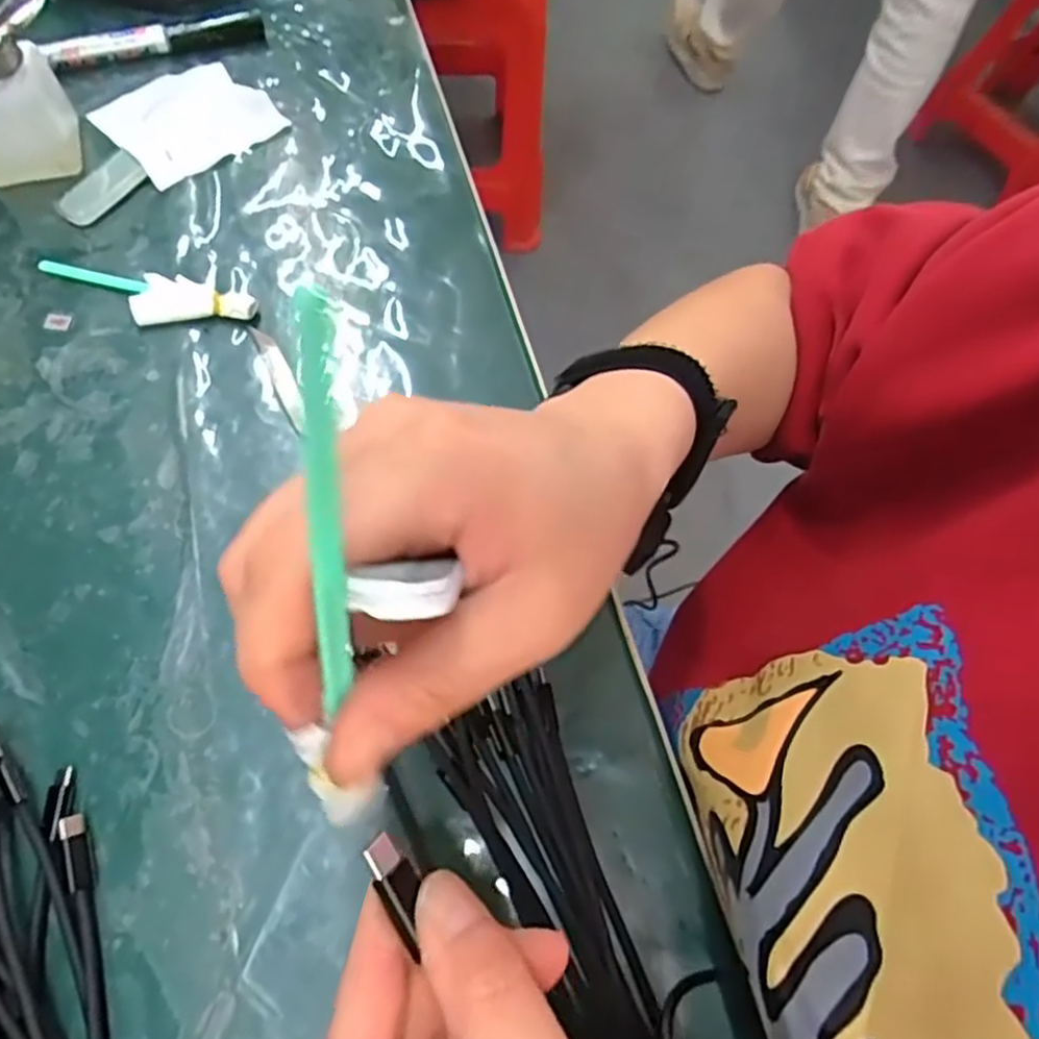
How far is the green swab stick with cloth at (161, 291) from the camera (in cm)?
37.6
